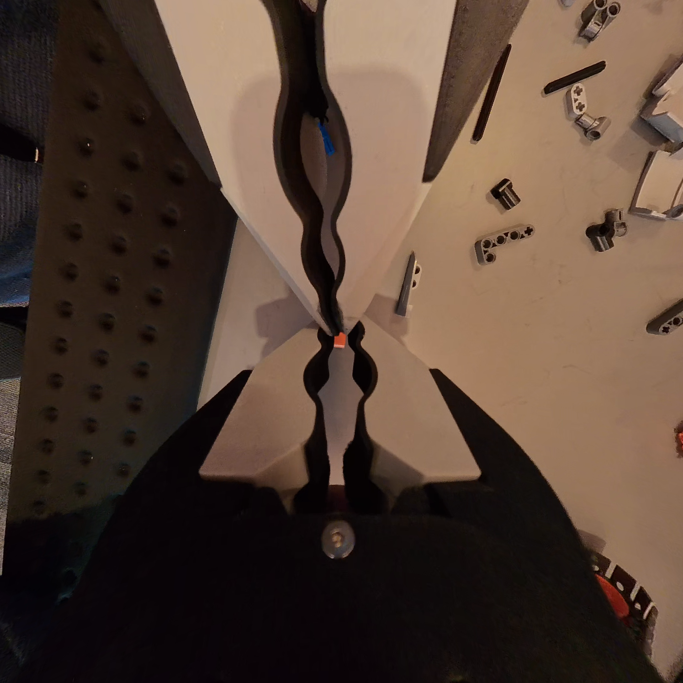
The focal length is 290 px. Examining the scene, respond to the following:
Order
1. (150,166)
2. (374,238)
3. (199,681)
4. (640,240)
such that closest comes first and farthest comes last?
(199,681)
(374,238)
(150,166)
(640,240)

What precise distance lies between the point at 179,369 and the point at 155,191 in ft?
0.32

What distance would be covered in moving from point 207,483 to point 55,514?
0.21 meters

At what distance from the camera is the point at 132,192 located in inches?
5.90

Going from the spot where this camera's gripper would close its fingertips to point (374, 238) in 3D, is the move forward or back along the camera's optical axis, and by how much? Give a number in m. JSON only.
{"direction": "back", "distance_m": 0.070}

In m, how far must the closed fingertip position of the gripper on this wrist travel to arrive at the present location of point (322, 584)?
0.12

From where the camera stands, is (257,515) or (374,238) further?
(374,238)

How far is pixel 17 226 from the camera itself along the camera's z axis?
0.18m

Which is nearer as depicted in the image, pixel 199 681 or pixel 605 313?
pixel 199 681

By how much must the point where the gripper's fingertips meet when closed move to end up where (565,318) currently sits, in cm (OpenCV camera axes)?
(14.1, 0.1, 2.9)

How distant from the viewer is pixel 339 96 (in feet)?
0.21

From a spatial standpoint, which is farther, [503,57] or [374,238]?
[503,57]

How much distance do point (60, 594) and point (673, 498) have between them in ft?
1.38

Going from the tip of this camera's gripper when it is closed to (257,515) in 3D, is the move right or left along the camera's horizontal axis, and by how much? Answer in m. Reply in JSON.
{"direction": "left", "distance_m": 0.016}

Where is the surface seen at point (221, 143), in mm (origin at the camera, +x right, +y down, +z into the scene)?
(-31, -52, 75)

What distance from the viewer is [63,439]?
6.76 inches

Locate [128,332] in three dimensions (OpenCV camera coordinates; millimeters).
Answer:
(-120, -5, 162)

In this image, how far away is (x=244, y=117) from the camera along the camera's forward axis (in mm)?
70

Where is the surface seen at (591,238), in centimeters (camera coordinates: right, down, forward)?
(14.9, -6.1, 17.1)

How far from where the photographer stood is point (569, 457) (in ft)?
0.65

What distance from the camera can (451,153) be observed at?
0.17 meters

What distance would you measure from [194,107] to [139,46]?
1.5 cm

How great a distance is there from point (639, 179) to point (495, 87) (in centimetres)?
10.1

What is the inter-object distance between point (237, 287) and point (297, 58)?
0.13m

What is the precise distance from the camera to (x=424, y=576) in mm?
45

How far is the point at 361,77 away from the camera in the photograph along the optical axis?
0.06 meters

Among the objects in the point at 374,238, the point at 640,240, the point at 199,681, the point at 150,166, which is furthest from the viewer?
the point at 640,240
